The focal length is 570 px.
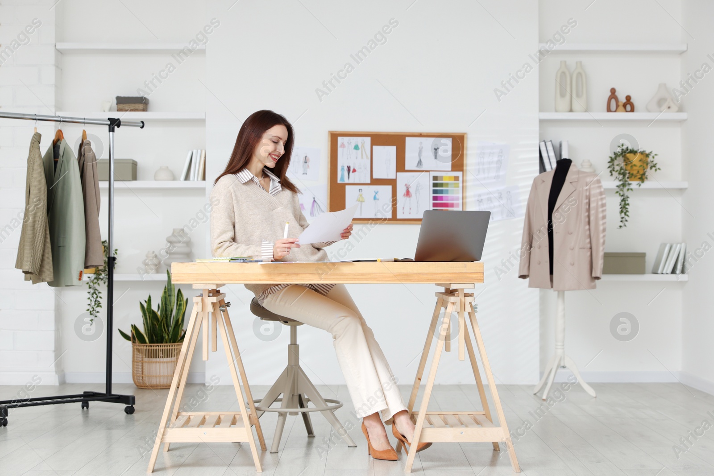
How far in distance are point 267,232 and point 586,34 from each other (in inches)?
116

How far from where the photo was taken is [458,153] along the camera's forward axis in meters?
3.75

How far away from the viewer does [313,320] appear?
216 cm

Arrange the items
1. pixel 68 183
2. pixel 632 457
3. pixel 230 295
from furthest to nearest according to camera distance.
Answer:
pixel 230 295 > pixel 68 183 > pixel 632 457

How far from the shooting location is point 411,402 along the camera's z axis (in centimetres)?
232

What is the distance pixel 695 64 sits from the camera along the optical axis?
379 cm

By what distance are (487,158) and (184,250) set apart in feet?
6.78

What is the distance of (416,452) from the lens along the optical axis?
2.22 metres

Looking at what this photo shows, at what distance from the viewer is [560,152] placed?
386 centimetres

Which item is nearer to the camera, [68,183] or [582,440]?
[582,440]

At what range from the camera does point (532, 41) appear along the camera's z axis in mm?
3744

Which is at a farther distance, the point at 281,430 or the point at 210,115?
the point at 210,115

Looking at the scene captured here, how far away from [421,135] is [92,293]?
2349mm

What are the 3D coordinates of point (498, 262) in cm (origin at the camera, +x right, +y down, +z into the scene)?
(92, 16, 374)

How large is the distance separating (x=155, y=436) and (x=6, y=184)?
2.21 metres

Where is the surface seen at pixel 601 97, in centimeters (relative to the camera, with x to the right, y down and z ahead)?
(171, -98, 401)

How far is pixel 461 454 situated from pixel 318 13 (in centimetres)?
283

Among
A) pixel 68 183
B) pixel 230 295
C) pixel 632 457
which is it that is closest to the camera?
pixel 632 457

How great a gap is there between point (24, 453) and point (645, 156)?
150 inches

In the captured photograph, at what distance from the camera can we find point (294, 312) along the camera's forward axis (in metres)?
2.18

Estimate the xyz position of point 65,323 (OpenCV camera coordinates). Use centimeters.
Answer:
(-196, 57, 386)

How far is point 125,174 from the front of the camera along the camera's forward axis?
3742mm

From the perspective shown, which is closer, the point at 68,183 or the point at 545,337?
the point at 68,183
